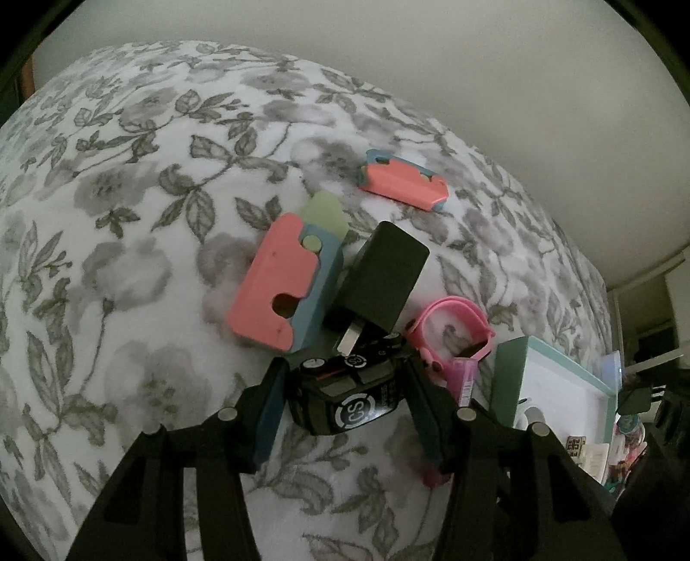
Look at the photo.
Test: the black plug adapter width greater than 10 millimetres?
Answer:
yes
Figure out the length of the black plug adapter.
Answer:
about 68 millimetres
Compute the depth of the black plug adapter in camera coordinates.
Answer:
about 119 millimetres
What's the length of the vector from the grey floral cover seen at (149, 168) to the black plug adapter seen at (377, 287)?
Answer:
about 175 millimetres
